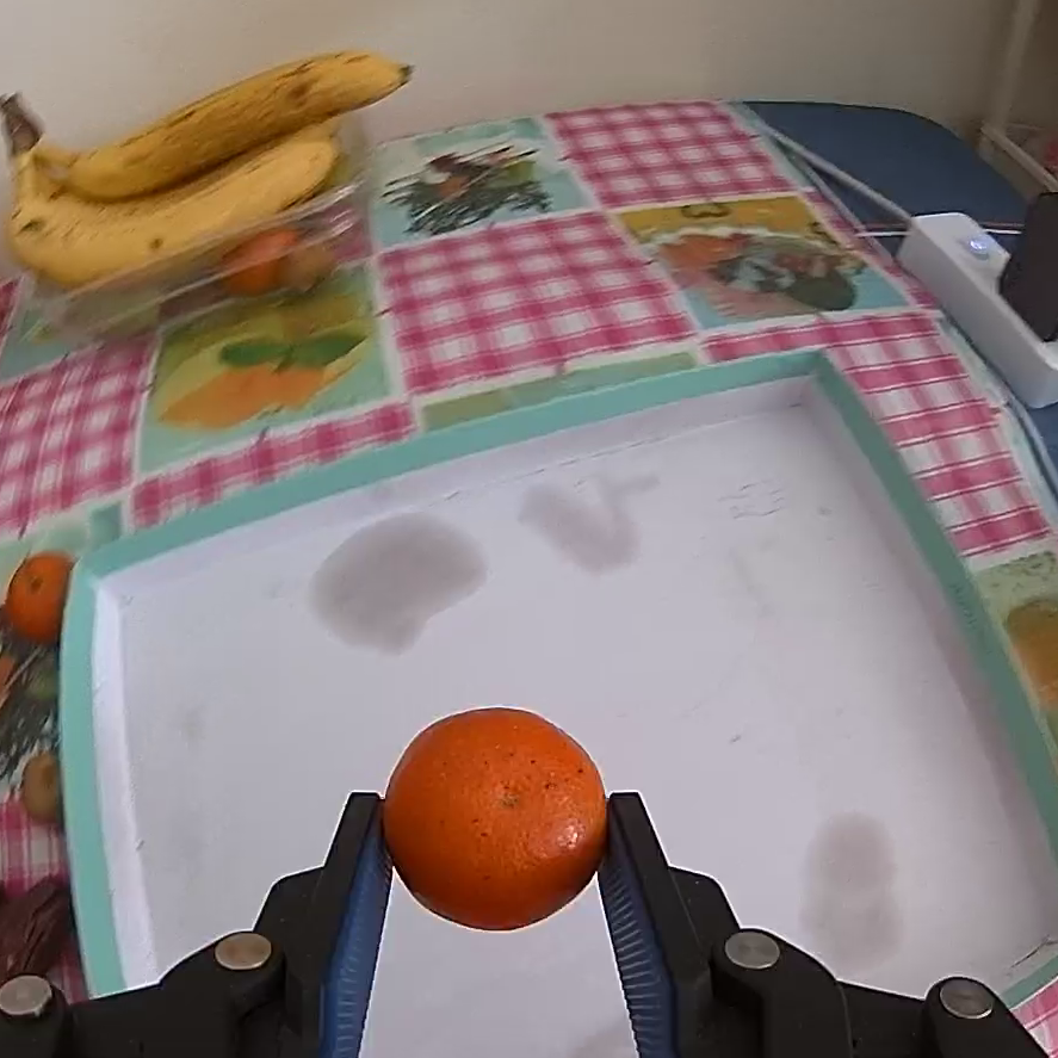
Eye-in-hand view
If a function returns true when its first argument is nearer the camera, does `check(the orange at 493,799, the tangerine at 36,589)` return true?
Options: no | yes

yes

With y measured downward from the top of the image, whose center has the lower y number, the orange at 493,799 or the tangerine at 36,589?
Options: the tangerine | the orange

the tangerine

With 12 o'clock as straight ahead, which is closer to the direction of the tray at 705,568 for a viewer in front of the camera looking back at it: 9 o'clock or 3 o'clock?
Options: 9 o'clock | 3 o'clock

9 o'clock

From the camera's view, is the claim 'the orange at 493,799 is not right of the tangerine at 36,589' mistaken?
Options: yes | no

yes

